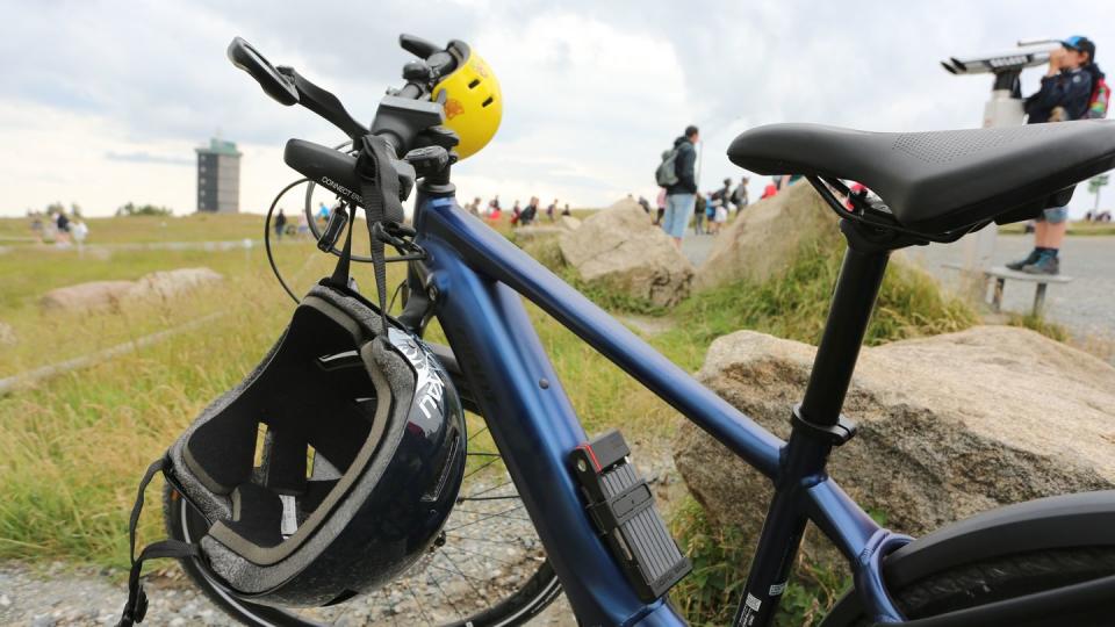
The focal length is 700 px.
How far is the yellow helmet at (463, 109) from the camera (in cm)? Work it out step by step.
Endpoints: (447, 49), (486, 147)
Physical span: about 27.2 cm
Span in the image = sqrt((486 - 447)^2 + (147 - 49)^2) = 105 px
Depth = focal length * physical span / span in the image = 700 * 27.2 / 105 = 181.3 cm
